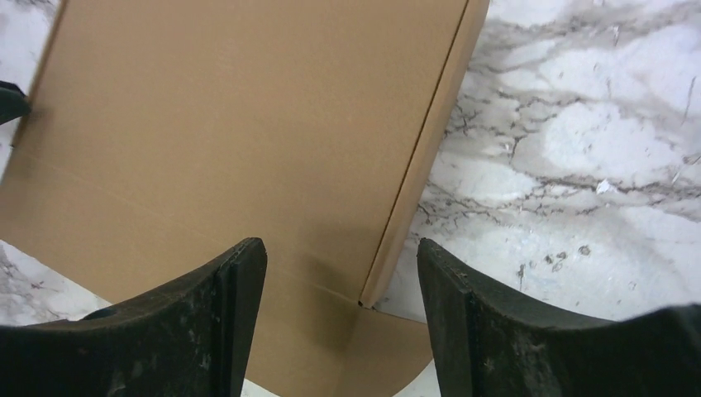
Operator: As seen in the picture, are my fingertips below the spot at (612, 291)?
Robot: No.
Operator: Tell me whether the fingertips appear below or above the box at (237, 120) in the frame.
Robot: Below.
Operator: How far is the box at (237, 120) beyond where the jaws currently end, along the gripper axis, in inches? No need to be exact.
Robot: 3 inches.
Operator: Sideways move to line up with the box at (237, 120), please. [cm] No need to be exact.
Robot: Left 6 centimeters.
